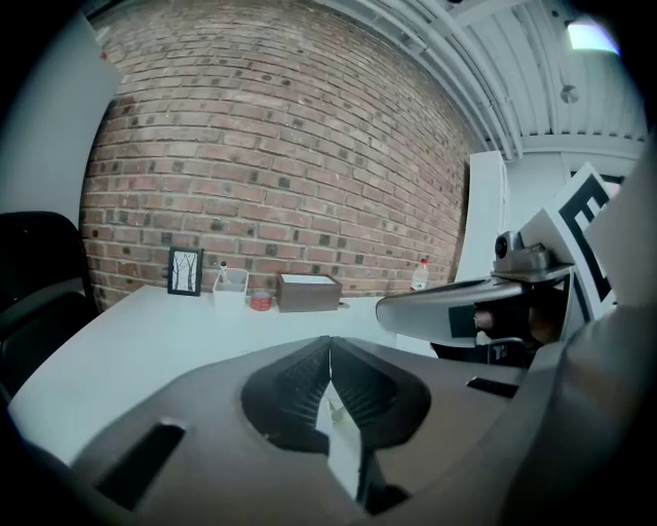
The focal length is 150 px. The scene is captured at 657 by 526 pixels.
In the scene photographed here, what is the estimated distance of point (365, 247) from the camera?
669mm

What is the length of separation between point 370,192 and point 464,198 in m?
1.045

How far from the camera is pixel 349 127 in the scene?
519 mm

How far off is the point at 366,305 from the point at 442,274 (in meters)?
0.829

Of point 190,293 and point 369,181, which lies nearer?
point 190,293

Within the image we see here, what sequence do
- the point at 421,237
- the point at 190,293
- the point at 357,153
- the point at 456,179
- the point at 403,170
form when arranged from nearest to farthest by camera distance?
1. the point at 190,293
2. the point at 357,153
3. the point at 403,170
4. the point at 421,237
5. the point at 456,179

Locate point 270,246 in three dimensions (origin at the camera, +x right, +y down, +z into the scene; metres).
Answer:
(-0.199, -0.051, 0.509)

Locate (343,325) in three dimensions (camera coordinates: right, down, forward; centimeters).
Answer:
(4.3, 19.0, 43.7)

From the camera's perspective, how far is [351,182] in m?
0.577

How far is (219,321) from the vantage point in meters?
0.328

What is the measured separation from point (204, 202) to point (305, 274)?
1.389 ft

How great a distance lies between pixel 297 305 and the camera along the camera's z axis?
45.4 centimetres

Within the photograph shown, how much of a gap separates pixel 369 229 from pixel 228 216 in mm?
542

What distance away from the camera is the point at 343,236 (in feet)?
2.011

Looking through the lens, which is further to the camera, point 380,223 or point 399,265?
point 399,265

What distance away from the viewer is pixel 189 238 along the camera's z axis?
0.393 meters

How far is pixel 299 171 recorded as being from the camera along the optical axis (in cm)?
49.0

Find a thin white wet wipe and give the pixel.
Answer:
(344, 441)
